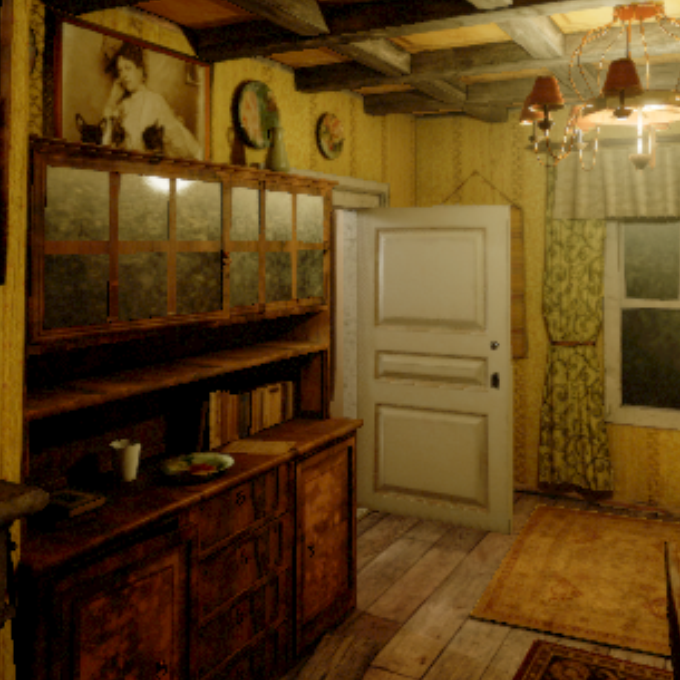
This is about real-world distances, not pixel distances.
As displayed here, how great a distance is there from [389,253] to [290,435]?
180cm

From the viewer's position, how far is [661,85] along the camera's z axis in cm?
386

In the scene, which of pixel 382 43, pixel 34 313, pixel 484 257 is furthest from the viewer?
pixel 484 257

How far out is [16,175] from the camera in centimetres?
210

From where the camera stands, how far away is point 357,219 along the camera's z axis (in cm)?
501

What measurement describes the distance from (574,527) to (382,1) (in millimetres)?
3568

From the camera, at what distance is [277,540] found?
10.8 ft

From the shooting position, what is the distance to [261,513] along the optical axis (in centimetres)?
322

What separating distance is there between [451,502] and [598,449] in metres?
1.13

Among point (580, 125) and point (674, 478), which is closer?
point (580, 125)

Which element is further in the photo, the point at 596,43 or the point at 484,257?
the point at 484,257

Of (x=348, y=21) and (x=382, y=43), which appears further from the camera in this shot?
(x=382, y=43)

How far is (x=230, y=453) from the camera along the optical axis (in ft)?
10.8

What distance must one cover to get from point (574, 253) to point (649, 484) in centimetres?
169

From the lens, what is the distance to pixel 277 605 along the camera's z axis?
335 centimetres

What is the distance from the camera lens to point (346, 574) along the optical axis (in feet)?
12.7

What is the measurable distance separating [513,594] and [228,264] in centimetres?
238

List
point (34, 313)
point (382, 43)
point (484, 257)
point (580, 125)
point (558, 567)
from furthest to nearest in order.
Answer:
1. point (484, 257)
2. point (558, 567)
3. point (382, 43)
4. point (580, 125)
5. point (34, 313)

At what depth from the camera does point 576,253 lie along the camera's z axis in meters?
4.97

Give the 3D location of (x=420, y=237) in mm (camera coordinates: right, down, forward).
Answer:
(556, -712, 4774)

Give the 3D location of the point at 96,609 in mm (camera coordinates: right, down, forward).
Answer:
(-730, 798, 2461)

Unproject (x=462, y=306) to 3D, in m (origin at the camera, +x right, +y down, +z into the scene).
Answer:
(0.82, -0.24, 4.68)

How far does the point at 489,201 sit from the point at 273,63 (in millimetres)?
2160
